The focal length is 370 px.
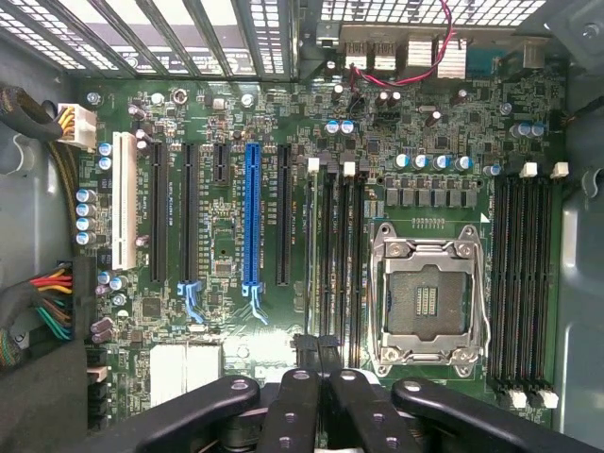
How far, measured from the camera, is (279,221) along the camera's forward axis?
0.243 m

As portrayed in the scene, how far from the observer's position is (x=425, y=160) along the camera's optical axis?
9.33 inches

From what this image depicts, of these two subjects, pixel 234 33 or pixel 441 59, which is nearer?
pixel 234 33

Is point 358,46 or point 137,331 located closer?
point 358,46

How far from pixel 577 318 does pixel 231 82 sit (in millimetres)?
271

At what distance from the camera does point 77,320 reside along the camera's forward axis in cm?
22.4

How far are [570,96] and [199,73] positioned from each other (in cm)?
24.2

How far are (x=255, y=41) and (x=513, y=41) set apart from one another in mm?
154

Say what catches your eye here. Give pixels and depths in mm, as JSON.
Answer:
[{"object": "motherboard", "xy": [227, 284], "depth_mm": 246}, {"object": "white clips", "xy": [349, 169], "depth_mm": 225}, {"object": "processor socket", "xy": [429, 302], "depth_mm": 245}]

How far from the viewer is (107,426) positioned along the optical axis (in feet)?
0.811

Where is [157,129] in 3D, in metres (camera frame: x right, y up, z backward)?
(-0.094, 0.066, -0.242)

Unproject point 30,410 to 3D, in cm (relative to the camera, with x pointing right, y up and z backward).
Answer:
(-13.1, -8.7, -17.8)

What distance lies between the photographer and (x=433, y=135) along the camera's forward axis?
0.245 metres

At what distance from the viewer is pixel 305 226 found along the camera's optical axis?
0.245m

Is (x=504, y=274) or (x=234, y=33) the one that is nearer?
(x=234, y=33)

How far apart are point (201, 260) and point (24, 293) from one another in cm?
9.6

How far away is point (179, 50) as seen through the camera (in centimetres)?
20.2

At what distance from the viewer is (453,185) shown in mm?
245
